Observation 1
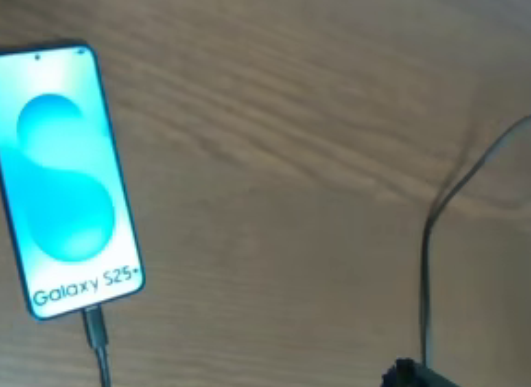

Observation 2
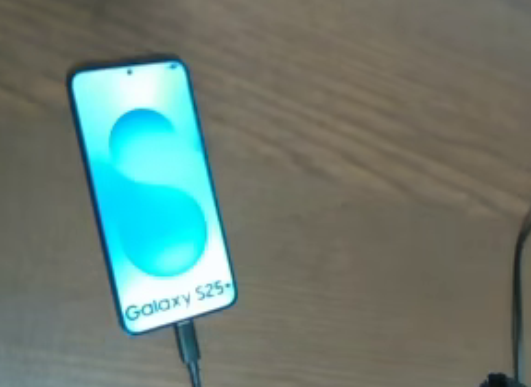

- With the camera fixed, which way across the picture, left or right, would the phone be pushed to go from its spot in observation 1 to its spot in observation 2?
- Right.
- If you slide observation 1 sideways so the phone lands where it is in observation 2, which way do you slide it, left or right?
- Right.
